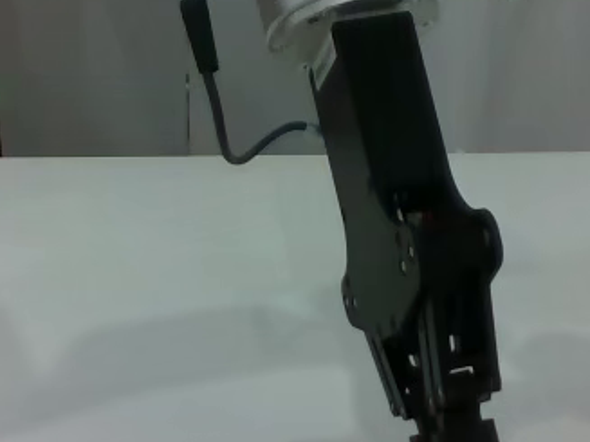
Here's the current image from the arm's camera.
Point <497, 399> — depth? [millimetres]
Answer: 435 mm or so.
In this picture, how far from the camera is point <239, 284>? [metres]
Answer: Its depth is about 0.504 m.
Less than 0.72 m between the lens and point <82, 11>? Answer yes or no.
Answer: No
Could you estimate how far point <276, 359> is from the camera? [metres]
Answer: Somewhere near 0.446 m.
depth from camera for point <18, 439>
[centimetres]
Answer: Depth: 38.6 cm.
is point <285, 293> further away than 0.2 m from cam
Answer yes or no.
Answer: Yes
